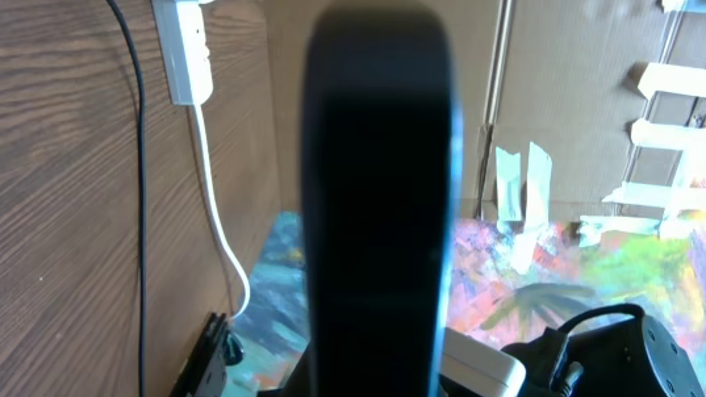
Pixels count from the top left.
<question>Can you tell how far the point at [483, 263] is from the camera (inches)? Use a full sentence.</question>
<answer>The point at [483, 263] has a depth from the camera of 40.5 in.</answer>
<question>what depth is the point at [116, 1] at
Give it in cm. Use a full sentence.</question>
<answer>The point at [116, 1] lies at roughly 35.0 cm from the camera.</answer>
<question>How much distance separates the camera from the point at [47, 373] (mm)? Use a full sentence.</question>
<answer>Relative to the camera, the point at [47, 373] sits at a depth of 297 mm.</answer>
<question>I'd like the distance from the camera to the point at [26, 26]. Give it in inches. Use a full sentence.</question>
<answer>From the viewpoint of this photo, the point at [26, 26] is 10.5 in away.</answer>
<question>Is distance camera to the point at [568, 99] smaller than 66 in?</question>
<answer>yes</answer>
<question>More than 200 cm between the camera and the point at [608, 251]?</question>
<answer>no</answer>
